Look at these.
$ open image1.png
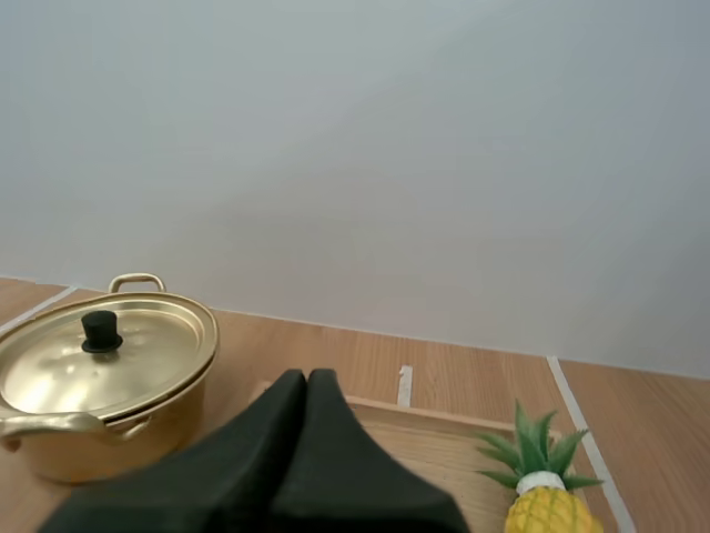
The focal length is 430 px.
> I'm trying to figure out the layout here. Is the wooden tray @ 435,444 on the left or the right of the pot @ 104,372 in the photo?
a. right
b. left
a
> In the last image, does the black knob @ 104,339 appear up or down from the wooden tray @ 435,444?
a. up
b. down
a
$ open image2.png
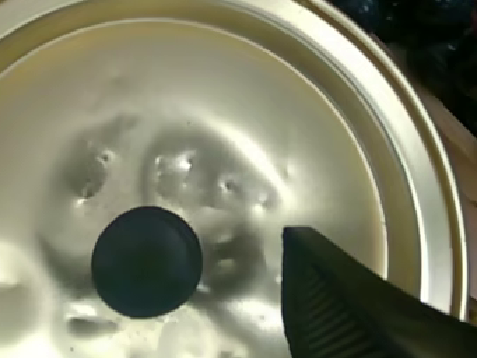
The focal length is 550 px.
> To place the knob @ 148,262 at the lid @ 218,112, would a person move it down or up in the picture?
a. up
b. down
a
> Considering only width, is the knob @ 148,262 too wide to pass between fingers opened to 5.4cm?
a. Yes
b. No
b
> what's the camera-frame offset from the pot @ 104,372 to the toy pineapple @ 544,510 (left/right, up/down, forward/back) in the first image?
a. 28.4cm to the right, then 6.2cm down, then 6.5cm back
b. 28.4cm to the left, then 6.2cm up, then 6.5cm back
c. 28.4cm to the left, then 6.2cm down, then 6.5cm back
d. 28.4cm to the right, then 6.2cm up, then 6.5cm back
a
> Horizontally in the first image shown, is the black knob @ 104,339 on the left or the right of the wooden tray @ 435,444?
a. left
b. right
a
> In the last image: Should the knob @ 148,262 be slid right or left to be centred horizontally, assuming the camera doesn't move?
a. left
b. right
b
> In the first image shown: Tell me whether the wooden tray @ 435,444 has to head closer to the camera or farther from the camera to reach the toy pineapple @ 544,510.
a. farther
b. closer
b
